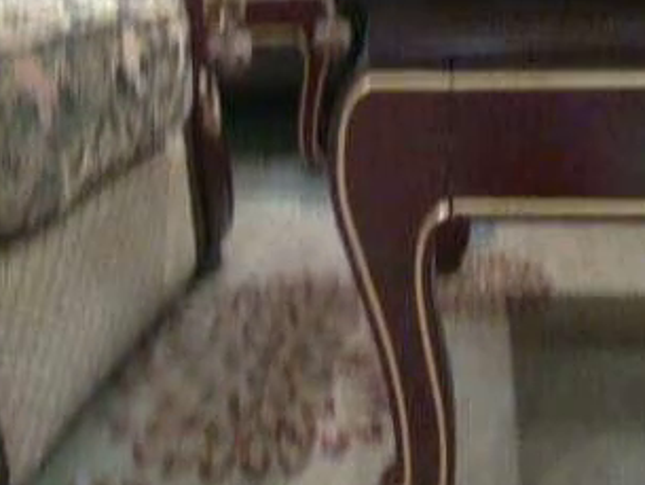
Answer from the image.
- Depth of the point at (254,37) from the viewer? Measure in inches. Just the number.
= 73.3
- Could you work out the distance between the point at (20,272) and the point at (385,115)? Measure in inches. Just the number.
= 18.5
- Given the point at (385,115) and the point at (536,397), return the one farther from the camera.
= point at (536,397)
- So is the point at (599,37) further from the camera than 50 inches, would you say?
= No
- From where this photo was taken, how far away is the point at (20,272)? Measure in inches. Just the number.
= 32.9
- How far away from the viewer does the point at (130,204) sit? Measure in inches. Just the number.
= 43.1
